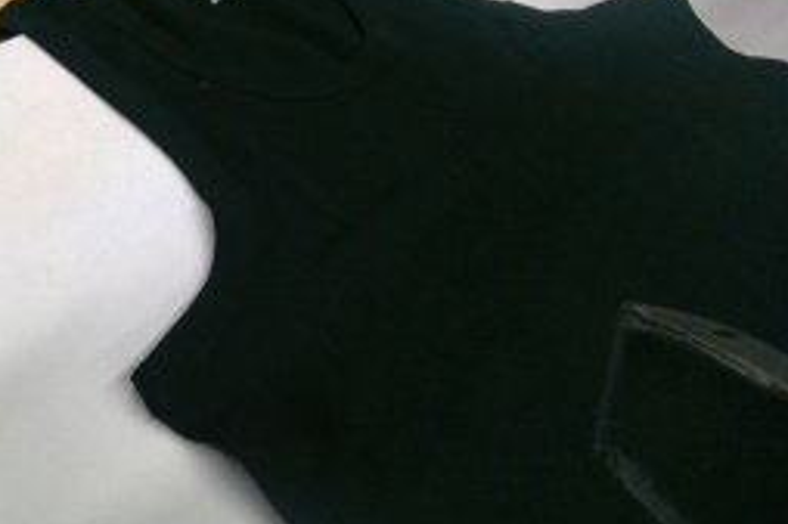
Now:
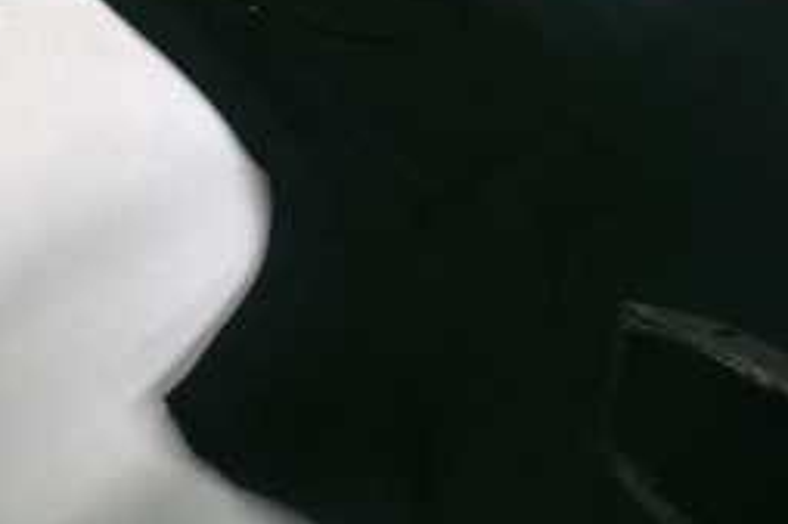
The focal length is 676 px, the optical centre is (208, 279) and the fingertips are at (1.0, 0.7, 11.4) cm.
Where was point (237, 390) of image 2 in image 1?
[185, 370]
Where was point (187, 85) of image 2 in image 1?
[153, 148]
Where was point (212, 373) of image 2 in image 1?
[166, 358]
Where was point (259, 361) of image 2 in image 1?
[202, 349]
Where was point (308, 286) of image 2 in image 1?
[241, 294]
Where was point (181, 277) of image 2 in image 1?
[146, 292]
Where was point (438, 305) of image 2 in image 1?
[346, 303]
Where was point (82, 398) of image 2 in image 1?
[71, 382]
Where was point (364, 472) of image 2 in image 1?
[282, 427]
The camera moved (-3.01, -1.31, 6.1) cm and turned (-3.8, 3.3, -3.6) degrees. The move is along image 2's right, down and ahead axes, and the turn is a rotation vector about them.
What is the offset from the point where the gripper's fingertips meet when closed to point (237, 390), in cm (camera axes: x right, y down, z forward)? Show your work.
Same point in image 1: (185, 370)
Lens distortion: small
Without the rotation = (185, 370) rotated by (3.8, -3.3, 3.6) degrees = (142, 322)
Disparity in x = 142 - 237 = -95 px
Pixels from centre = 142 - 208 = -66 px
Depth = (focal length * move right - pixels from centre * move ahead) / disparity = (676 * (-3.01) - (-66) * 6.1) / (-95) = (-2034.76 - (-402.6)) / (-95) = -1632.16 / (-95) = 17.2 cm
Right of the camera = (x - centre x) * depth / focal length = (237 - 208) * 17.2 / 676 = 0.7 cm
Down from the camera = (y - centre y) * depth / focal length = (390 - 279) * 17.2 / 676 = 2.8 cm
Offset = (right, down, depth) - fingertips = (0.7, 2.8, 17.2) - (1.0, 0.7, 11.4) = (-0.3, 2.1, 5.8) cm
Between the fingers? no
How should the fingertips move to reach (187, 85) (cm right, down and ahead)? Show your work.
Same point in image 1: (153, 148)
Lens distortion: small
Without the rotation = (153, 148) rotated by (3.8, -3.3, 3.6) degrees = (122, 95)
Disparity in x = 122 - 187 = -65 px
Pixels from centre = 122 - 208 = -86 px
Depth = (focal length * move right - pixels from centre * move ahead) / disparity = (676 * (-3.01) - (-86) * 6.1) / (-65) = (-2034.76 - (-524.6)) / (-65) = -1510.16 / (-65) = 23.2 cm
Right of the camera = (x - centre x) * depth / focal length = (187 - 208) * 23.2 / 676 = -0.7 cm
Down from the camera = (y - centre y) * depth / focal length = (85 - 279) * 23.2 / 676 = -6.7 cm
Offset = (right, down, depth) - fingertips = (-0.7, -6.7, 23.2) - (1.0, 0.7, 11.4) = (-1.7, -7.4, 11.8) cm
Between the fingers? no
